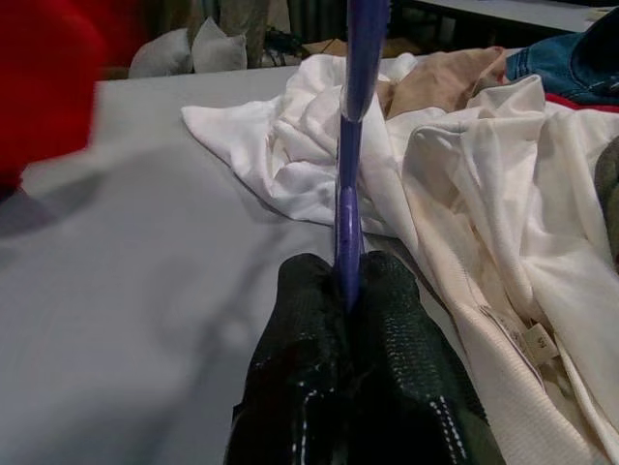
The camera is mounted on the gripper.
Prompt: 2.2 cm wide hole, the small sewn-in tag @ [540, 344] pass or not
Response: Yes

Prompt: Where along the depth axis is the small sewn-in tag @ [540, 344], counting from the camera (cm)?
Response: ~16.4 cm

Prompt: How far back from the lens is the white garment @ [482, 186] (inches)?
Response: ~7.7 in

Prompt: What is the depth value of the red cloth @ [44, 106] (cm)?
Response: ~22.8 cm

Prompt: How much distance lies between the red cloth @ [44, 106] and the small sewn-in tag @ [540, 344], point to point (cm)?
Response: ~28.6 cm

